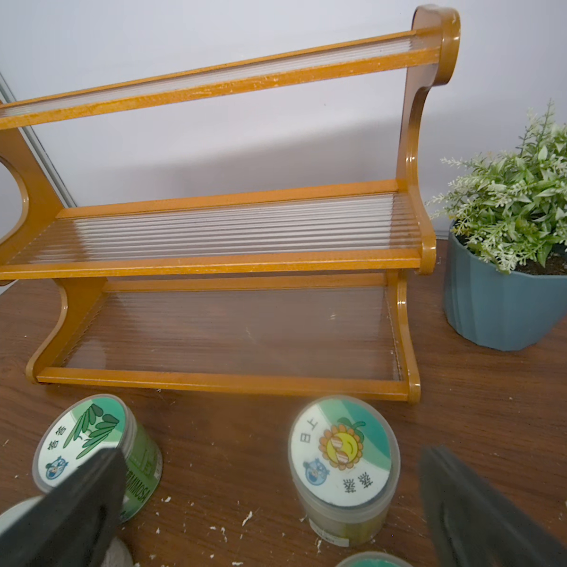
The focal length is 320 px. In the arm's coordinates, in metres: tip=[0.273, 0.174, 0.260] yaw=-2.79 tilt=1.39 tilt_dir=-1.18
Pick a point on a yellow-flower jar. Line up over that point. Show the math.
Yellow-flower jar: pixel (344, 461)
Spot straight below the gripper: below the image
Offset right in the image ≈ 0.035 m
Offset up in the image ≈ 0.072 m
Image right, in the arm's axes = (cos(yaw), sin(yaw)) = (cos(-2.79), sin(-2.79)) = (-0.939, -0.344)
Image up, in the arm's axes = (-sin(yaw), cos(yaw)) = (0.344, -0.939)
Move = offset right * image right + offset up * image up = 0.035 * (-0.939, -0.344) + 0.072 * (0.344, -0.939) = (-0.008, -0.080) m
New position = tip + move = (0.273, 0.174) + (-0.008, -0.080) = (0.265, 0.094) m
Length of the move = sqrt((-0.008)^2 + (-0.080)^2) = 0.080 m
Lined up already (within 0.02 m)? 0.080 >= 0.02, so no
